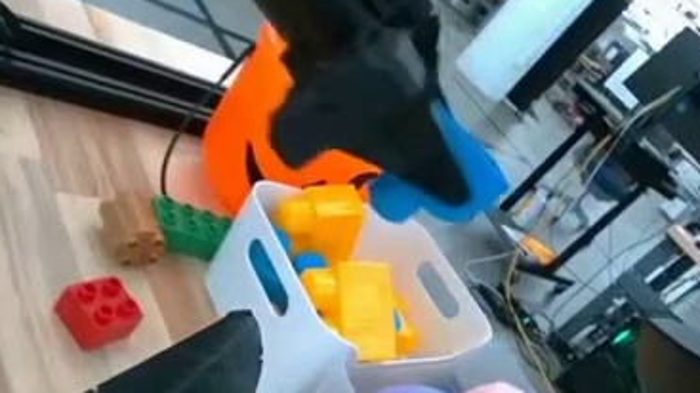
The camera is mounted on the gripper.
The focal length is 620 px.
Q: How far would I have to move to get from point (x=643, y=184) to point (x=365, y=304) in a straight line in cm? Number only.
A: 323
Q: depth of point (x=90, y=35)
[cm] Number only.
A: 59
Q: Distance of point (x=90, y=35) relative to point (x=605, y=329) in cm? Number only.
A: 292
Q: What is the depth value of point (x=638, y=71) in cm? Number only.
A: 324
